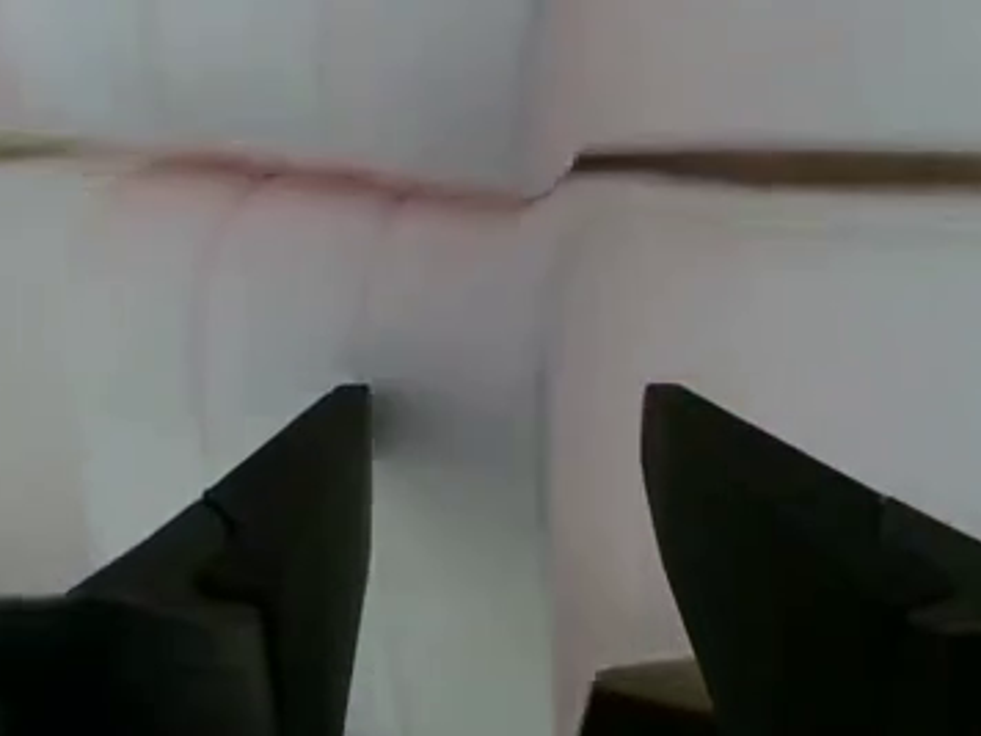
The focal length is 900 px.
With respect to the fingers, the flip-flop seen at x=78, y=318 is located on the left.
Measured along the approach axis, the fingertips are short of the flip-flop seen at x=78, y=318 by 3.8 centimeters.
